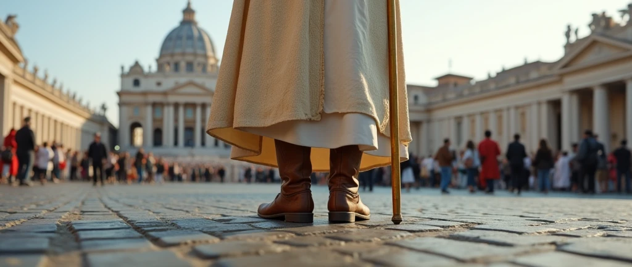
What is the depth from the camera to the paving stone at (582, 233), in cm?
303.1
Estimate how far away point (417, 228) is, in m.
3.13
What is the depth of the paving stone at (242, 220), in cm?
379.7
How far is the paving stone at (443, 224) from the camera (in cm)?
348.2
